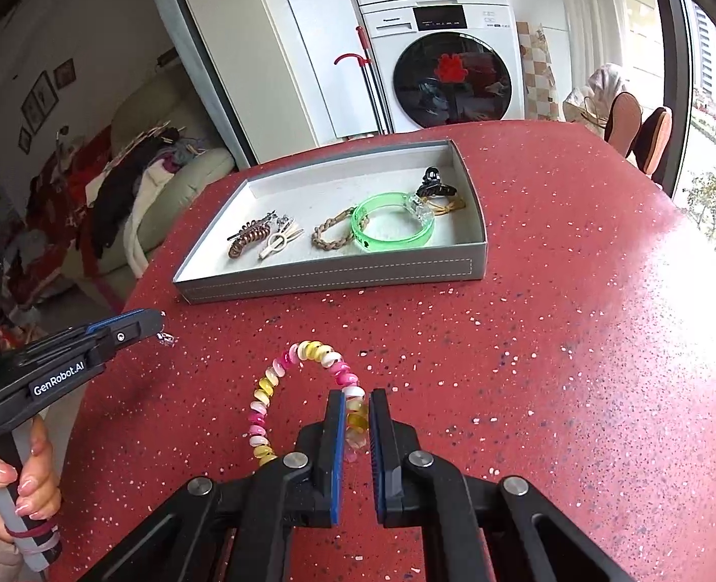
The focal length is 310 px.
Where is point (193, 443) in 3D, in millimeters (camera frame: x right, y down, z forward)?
(-123, 111, 187)

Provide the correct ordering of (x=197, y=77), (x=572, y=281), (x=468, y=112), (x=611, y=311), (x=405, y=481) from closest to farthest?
(x=405, y=481) → (x=611, y=311) → (x=572, y=281) → (x=197, y=77) → (x=468, y=112)

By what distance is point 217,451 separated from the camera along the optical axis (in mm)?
180

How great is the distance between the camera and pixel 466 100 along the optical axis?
1.069m

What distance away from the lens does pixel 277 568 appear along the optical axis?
40 mm

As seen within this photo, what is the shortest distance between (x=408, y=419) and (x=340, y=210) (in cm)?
23.9

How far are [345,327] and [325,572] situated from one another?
166 millimetres

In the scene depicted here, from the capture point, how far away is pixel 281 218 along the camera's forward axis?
0.329 metres

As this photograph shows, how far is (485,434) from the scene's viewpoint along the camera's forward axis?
5.90 inches

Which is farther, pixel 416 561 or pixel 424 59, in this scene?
pixel 424 59

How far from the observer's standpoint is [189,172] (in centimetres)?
93.6

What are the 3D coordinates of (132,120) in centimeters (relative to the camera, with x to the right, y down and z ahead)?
(-121.9, -98.1, 118.0)

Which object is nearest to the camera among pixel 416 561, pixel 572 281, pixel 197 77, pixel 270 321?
pixel 416 561

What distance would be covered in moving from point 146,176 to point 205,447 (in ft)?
3.909

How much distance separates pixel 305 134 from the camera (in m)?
1.031

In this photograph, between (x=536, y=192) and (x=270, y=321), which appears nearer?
(x=270, y=321)

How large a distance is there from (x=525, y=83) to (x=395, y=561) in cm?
154.1

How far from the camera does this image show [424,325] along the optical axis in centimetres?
21.2

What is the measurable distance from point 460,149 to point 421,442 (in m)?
0.390

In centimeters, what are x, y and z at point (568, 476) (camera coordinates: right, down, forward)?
(11.6, 9.6, 11.7)

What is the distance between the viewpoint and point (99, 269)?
985 millimetres

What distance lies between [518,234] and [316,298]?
187mm

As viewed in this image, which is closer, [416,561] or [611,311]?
[416,561]
